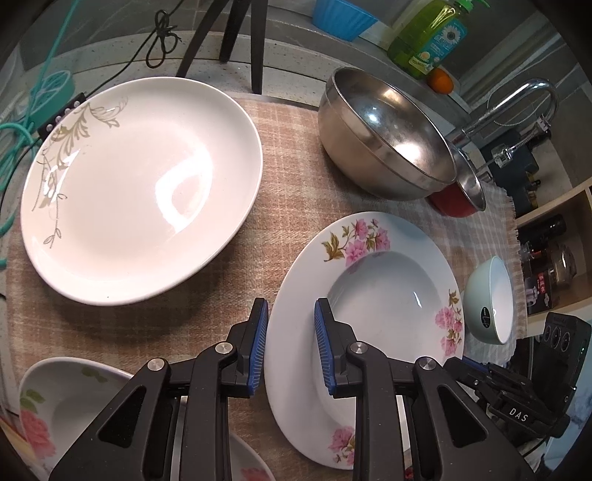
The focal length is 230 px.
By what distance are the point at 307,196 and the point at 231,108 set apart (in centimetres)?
9.4

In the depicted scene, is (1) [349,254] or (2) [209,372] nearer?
(2) [209,372]

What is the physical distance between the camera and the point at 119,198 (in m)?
0.122

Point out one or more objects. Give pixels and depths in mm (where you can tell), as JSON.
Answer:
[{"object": "large white plate", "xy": [140, 192], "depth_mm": 129}, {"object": "pale blue bowl", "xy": [488, 300]}, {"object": "red bowl", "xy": [459, 199], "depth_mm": 207}, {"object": "floral bowl", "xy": [66, 407]}, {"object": "checked cloth", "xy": [289, 147], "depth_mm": 189}, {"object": "steel bowl", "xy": [389, 129], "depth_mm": 207}]

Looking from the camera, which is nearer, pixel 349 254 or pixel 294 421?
pixel 294 421

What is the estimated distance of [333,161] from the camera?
0.180 m

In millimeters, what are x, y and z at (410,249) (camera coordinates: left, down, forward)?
(-101, 4, 176)

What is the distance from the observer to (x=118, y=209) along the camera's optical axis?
0.393 ft

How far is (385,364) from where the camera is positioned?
6.4 cm

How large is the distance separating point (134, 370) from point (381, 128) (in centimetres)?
29.7

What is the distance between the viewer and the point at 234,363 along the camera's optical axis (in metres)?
0.071

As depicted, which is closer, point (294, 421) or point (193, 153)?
point (294, 421)

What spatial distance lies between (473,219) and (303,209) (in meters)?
0.347

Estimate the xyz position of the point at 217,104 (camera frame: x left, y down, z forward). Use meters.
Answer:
(0.059, -0.111, 0.147)

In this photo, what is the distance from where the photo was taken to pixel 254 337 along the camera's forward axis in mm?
85

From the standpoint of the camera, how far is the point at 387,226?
170 mm

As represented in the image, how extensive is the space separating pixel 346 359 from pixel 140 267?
11.4 cm

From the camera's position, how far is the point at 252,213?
0.156 metres
